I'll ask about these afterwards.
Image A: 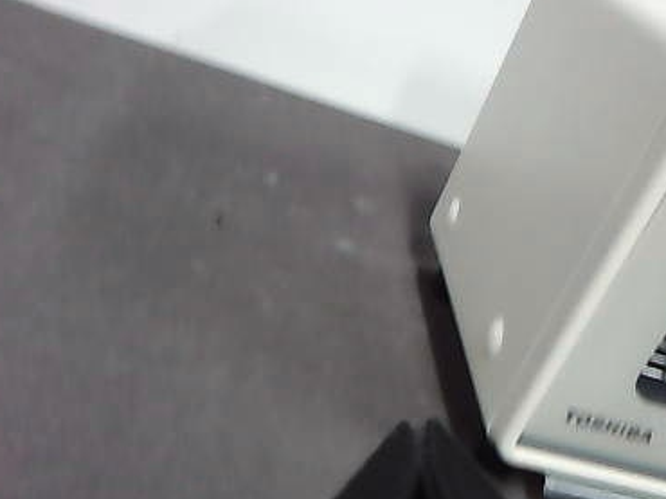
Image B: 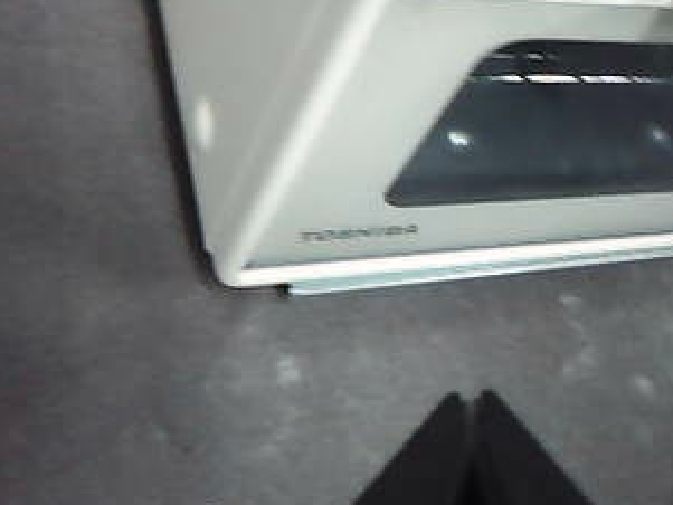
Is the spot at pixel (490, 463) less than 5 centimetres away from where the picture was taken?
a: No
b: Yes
a

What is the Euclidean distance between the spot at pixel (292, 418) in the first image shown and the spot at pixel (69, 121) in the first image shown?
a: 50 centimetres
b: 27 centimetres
b

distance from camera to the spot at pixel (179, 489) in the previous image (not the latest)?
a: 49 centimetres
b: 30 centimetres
b

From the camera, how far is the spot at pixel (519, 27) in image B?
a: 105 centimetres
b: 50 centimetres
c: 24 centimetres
c

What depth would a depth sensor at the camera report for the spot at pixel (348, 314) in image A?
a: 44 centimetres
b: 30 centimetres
a

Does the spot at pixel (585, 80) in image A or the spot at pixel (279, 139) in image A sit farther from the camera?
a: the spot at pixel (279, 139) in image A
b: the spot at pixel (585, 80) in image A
a

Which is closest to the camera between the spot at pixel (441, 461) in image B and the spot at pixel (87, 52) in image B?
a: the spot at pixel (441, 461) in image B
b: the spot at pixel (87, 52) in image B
a

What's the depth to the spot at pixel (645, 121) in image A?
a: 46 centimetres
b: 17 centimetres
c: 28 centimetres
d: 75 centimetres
c

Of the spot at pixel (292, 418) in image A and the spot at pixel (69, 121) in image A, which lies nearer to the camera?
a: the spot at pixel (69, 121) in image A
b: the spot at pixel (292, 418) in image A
b

